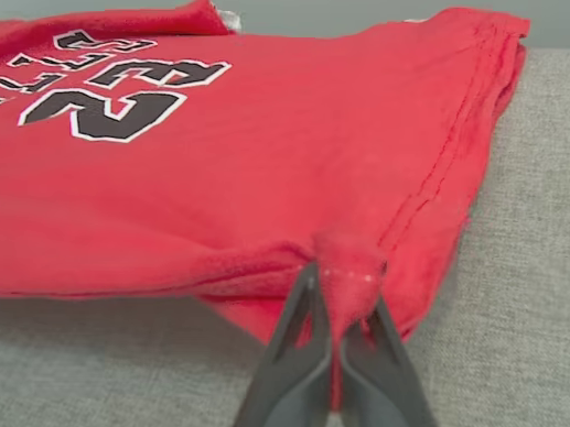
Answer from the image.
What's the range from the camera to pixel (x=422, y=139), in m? About 0.207 metres.
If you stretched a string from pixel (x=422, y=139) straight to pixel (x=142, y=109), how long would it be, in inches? About 5.2 inches.
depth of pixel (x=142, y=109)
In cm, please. About 26.0 centimetres.
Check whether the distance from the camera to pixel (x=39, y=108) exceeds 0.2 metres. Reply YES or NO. YES.
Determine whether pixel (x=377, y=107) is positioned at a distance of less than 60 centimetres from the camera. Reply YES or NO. YES.
